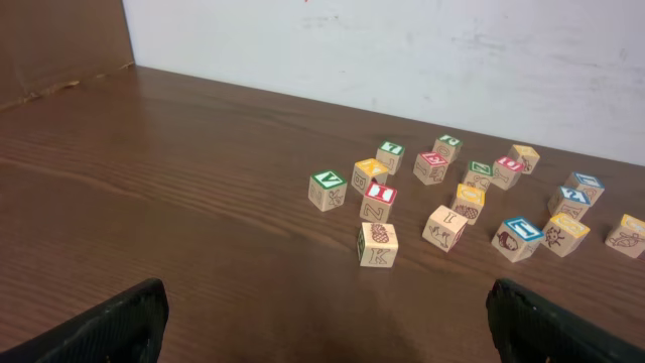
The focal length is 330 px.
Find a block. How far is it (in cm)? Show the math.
Position in the image: (377, 242)
Edges: (377, 223), (377, 266)
Span in pixels = 266 - 223 = 43 px
Real span ~ 3.9 cm
Distance from the camera = focal length * real span / span in pixels = 330 * 3.9 / 43 = 29.9 cm
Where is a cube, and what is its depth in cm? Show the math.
Position in the image: (518, 237)
Edges: (500, 225), (533, 252)
Span in pixels = sqrt((533 - 500)**2 + (252 - 225)**2) = 43 px
Real span ~ 4.1 cm
Distance from the camera = focal length * real span / span in pixels = 330 * 4.1 / 43 = 31.5 cm
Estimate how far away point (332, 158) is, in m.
0.450
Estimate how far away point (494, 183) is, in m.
0.443
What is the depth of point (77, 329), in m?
0.066
